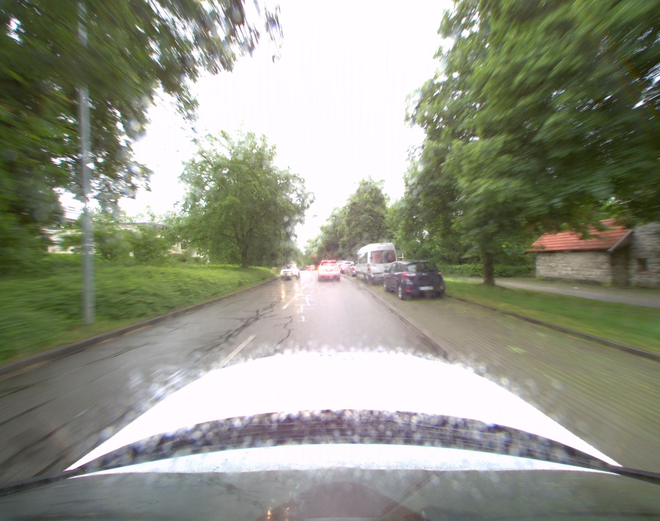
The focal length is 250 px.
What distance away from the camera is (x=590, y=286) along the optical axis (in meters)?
16.1

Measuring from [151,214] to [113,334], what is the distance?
264 feet

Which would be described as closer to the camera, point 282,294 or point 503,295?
point 503,295

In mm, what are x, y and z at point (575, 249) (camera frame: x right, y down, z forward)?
(17030, -652, 17494)

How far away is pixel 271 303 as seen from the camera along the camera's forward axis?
9.39m

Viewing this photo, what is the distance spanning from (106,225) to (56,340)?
15278mm

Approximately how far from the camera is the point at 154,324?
699cm

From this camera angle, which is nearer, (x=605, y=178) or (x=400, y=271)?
(x=605, y=178)

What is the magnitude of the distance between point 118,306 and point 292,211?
14188mm

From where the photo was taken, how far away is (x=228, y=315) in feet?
25.6

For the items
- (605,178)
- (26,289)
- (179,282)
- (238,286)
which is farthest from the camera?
(238,286)

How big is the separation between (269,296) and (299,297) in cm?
186

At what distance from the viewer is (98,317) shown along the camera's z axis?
6240 millimetres

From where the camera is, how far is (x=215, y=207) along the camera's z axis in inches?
686

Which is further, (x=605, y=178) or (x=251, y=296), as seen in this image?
(x=251, y=296)

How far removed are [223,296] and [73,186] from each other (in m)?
6.73

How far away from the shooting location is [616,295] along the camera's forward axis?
1259cm

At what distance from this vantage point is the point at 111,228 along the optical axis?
16019mm

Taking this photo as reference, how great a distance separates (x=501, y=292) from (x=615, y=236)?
12.1 m

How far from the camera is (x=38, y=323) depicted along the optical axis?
4858mm

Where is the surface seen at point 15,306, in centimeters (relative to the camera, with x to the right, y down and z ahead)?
(-644, 95, 498)

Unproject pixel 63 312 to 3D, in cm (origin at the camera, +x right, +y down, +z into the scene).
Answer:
(-645, 125, 587)

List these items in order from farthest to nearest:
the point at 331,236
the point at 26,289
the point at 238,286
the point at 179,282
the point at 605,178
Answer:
the point at 331,236, the point at 238,286, the point at 179,282, the point at 26,289, the point at 605,178
